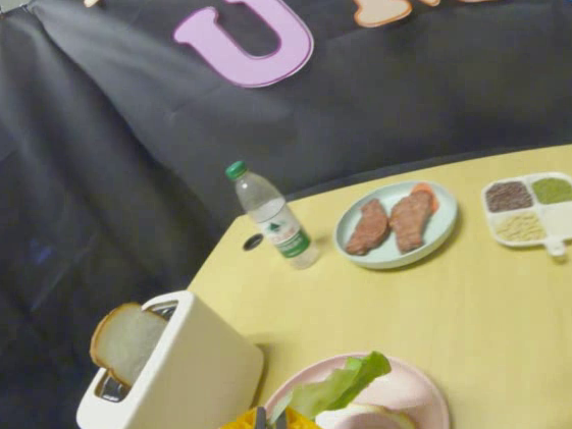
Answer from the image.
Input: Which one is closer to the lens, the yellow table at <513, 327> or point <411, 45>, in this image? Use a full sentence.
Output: Between the yellow table at <513, 327> and point <411, 45>, the one that comes first in depth is the yellow table at <513, 327>.
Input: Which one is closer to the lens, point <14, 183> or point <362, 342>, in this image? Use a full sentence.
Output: Between point <14, 183> and point <362, 342>, the one that comes first in depth is point <362, 342>.
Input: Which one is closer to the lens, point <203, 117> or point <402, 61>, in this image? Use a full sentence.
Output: Between point <203, 117> and point <402, 61>, the one that comes first in depth is point <402, 61>.
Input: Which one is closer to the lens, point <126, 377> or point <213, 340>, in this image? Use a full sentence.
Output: Between point <126, 377> and point <213, 340>, the one that comes first in depth is point <126, 377>.
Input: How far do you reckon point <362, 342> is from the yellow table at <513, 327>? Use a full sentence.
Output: The actual distance between point <362, 342> and the yellow table at <513, 327> is close to 18.7 centimetres.
